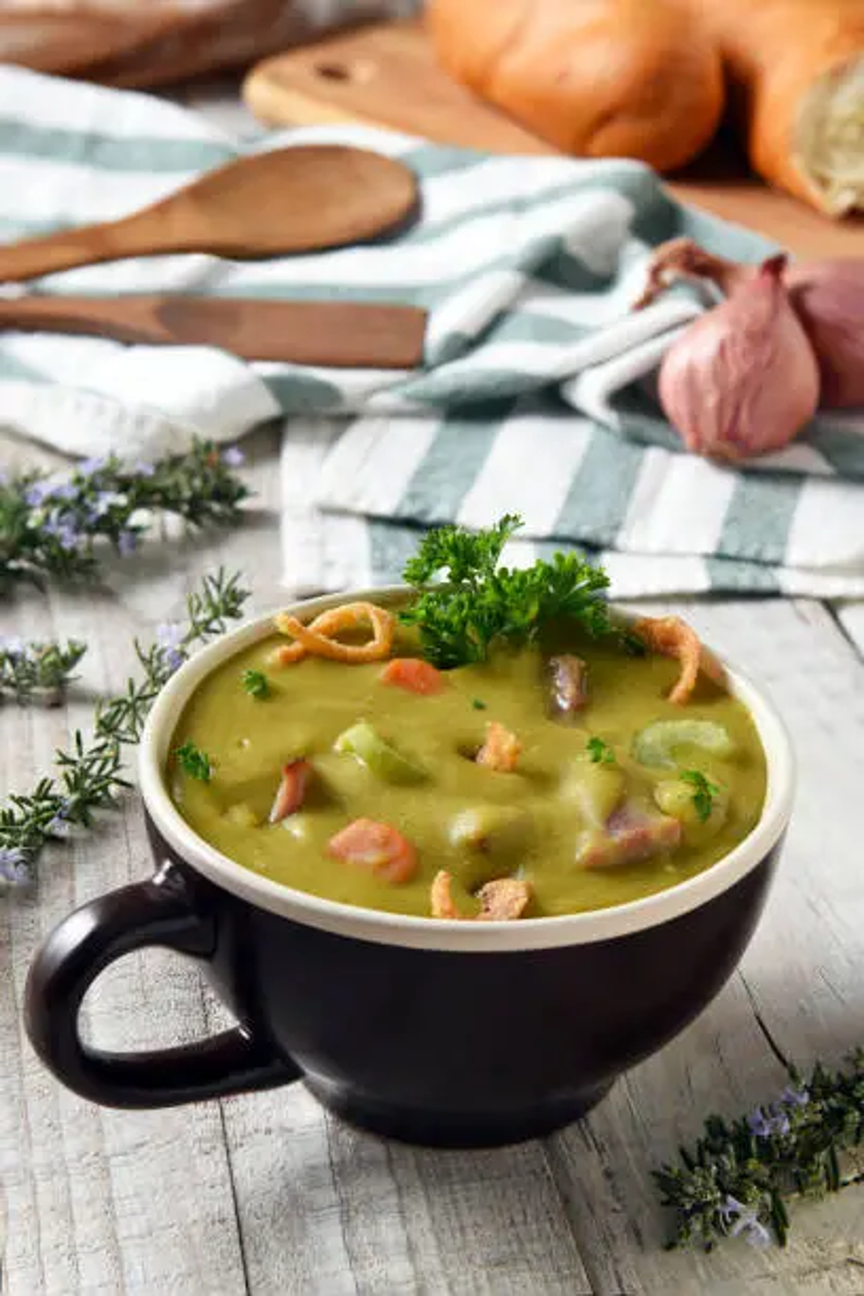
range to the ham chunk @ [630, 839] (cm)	49.2
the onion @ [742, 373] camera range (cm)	79.8
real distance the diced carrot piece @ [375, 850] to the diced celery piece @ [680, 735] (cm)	6.7
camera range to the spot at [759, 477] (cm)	80.4
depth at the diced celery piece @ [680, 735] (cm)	52.2
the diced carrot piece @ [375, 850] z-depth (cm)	48.9
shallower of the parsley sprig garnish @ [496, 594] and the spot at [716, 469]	parsley sprig garnish @ [496, 594]
